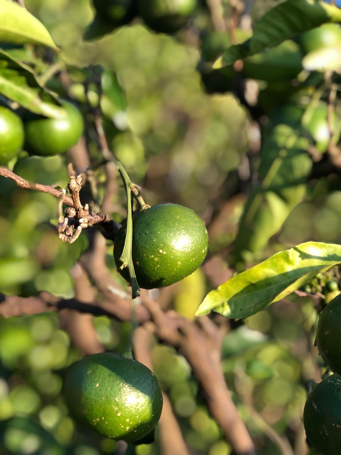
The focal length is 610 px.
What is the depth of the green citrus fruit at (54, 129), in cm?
41.4
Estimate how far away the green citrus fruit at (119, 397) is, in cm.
31.0
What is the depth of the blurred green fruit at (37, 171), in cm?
47.5
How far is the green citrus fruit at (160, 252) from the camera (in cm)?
30.0
